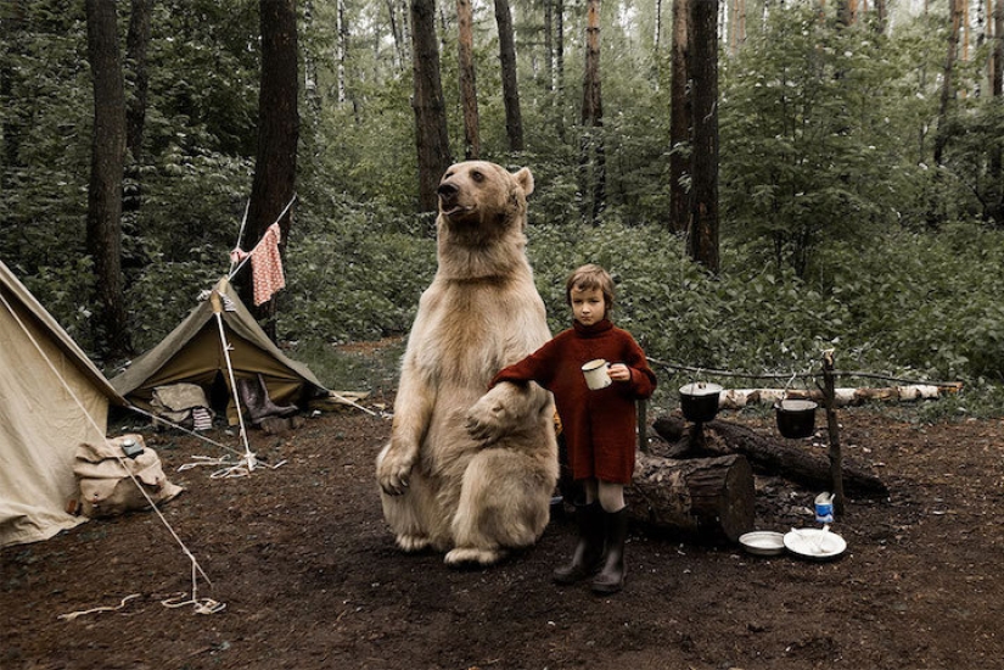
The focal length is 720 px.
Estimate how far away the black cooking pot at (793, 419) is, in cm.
443.4
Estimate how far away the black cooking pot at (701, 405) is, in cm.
452.7
